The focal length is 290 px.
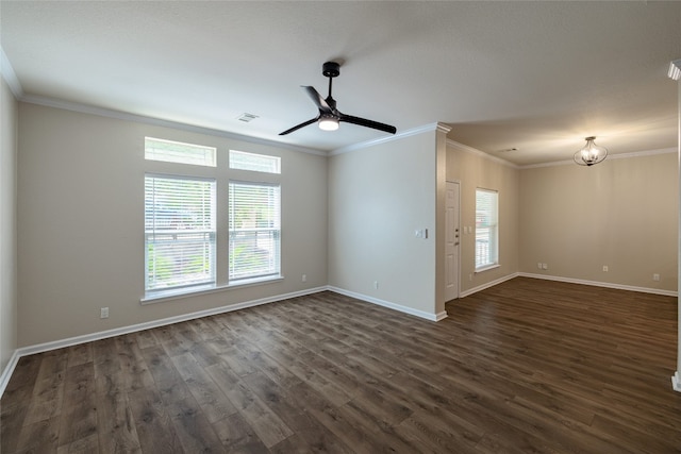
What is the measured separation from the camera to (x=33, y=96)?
3156mm

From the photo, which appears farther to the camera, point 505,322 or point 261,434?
point 505,322

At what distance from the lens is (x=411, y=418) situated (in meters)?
2.17

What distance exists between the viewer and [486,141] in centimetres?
507

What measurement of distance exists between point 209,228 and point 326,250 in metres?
2.35

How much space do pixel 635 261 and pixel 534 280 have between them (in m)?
1.78

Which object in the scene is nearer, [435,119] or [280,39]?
[280,39]

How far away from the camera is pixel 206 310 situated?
443 cm

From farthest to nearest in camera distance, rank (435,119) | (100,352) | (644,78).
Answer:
(435,119), (100,352), (644,78)

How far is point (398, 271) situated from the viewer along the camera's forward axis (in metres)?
4.73

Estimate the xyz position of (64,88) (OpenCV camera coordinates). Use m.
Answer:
(-2.84, -1.42, 3.01)

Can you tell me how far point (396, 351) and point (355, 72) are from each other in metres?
2.90

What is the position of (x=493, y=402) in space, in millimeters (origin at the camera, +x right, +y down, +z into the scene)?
(1220, 1403, 2346)

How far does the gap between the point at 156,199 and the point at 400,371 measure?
3736 millimetres

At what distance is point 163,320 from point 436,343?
3.62m

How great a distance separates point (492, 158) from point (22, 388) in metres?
7.58

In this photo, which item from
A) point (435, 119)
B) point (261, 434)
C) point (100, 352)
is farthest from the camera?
point (435, 119)

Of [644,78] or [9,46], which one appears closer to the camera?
[9,46]

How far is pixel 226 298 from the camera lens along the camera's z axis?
15.2 feet

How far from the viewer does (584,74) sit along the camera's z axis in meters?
2.66

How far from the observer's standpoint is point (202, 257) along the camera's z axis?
4.43 meters

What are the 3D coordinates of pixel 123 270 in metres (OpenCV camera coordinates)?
(-2.76, 0.56, 3.75)

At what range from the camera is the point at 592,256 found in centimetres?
635
